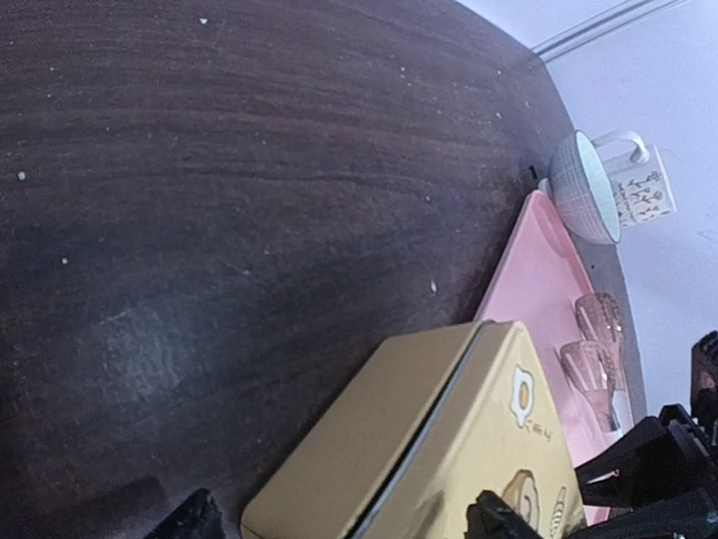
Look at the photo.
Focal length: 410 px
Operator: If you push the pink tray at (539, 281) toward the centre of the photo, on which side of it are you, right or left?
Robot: right
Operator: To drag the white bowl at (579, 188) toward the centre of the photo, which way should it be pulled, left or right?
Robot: left
